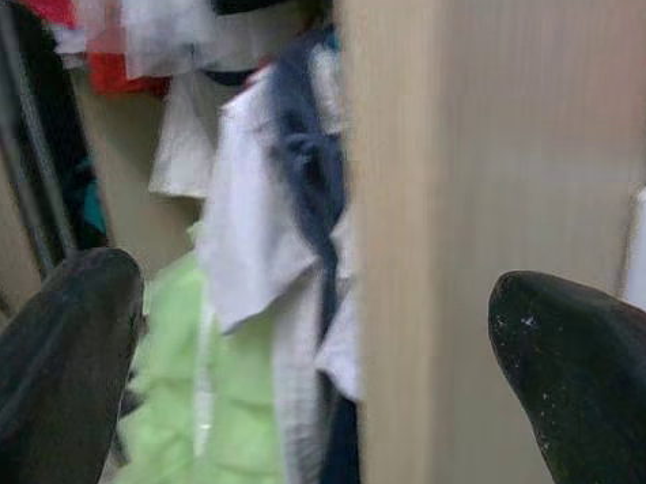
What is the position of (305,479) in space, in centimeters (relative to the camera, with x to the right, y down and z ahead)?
(-1.8, 23.5, 54.8)

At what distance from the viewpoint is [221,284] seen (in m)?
0.513

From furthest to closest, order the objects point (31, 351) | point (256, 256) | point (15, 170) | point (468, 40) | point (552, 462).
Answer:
point (15, 170)
point (256, 256)
point (468, 40)
point (552, 462)
point (31, 351)

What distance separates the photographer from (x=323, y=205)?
20.28 inches

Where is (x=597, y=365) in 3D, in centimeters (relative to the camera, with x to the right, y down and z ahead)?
(3.5, 1.6, 7.3)

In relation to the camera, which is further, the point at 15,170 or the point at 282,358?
the point at 15,170

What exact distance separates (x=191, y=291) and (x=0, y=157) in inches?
18.79

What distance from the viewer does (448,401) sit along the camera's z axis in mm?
288

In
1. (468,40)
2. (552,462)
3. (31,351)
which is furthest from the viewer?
(468,40)

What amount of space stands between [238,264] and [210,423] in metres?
0.229

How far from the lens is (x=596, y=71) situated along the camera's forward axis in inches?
12.51

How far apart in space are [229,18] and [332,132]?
182mm

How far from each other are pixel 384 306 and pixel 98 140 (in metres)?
0.769

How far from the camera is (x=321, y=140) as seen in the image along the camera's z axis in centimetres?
49.9

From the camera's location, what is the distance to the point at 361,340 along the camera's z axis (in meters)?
0.289

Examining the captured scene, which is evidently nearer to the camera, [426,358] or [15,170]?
[426,358]

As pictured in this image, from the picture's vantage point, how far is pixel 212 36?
1.892 ft

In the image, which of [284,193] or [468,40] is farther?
[284,193]

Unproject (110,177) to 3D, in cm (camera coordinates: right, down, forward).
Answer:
(-36.3, -11.0, 92.9)

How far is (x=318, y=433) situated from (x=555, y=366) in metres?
0.485

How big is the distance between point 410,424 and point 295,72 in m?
0.335

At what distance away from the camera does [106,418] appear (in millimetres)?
81

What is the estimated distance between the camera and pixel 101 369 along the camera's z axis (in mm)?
78
